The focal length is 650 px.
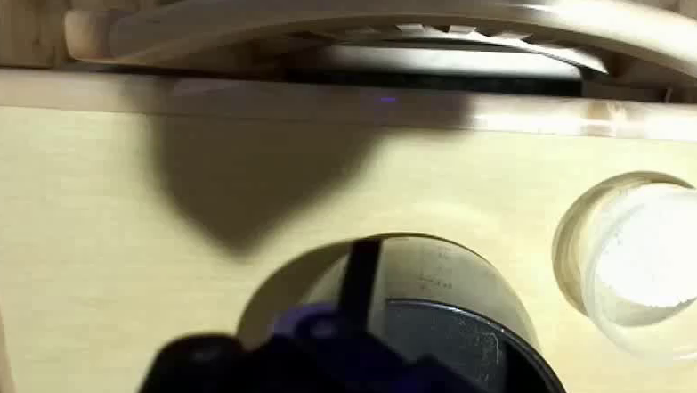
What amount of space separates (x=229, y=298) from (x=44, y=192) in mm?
170

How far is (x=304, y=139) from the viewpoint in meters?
0.531

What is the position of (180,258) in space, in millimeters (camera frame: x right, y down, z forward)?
(-140, 53, 579)

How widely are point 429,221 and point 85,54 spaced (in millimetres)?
278

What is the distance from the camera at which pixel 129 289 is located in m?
0.593

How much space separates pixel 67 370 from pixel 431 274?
0.364 metres

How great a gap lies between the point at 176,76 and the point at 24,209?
0.173 m

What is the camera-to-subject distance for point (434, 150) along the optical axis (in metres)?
0.522

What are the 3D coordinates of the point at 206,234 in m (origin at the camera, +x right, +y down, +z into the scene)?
(-0.117, 0.032, 0.568)

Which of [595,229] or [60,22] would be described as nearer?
[595,229]

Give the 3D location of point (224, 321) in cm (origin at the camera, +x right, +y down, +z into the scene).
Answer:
(-10.6, 10.9, 59.5)

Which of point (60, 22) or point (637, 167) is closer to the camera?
point (637, 167)

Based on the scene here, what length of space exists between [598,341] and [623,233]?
12.0 cm

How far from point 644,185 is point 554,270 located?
0.108 metres

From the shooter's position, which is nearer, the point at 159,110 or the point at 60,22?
the point at 159,110

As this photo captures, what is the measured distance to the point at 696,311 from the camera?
0.545 meters

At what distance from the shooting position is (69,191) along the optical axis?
569 mm

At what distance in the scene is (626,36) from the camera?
0.379 metres

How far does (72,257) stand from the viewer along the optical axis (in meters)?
0.588

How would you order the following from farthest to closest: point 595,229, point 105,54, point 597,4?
1. point 595,229
2. point 105,54
3. point 597,4

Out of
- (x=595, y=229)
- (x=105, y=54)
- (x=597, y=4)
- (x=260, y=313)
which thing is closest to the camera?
(x=597, y=4)

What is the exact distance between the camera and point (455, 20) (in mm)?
400

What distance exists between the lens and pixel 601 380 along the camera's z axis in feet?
1.904
